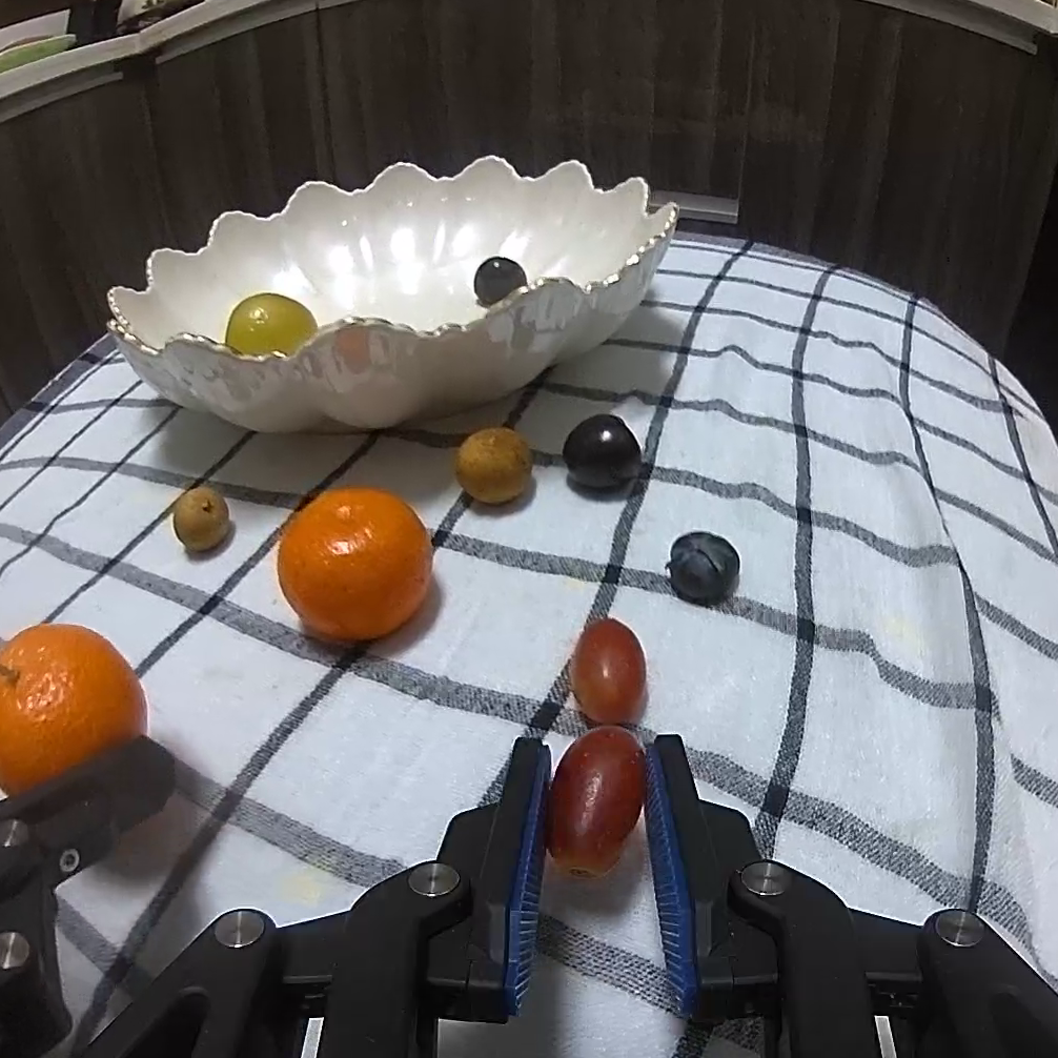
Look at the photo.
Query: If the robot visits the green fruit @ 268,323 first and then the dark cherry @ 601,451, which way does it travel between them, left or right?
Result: Right
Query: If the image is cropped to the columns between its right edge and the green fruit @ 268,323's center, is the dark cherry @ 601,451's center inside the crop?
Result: Yes
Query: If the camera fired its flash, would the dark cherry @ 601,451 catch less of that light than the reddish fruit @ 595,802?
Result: Yes
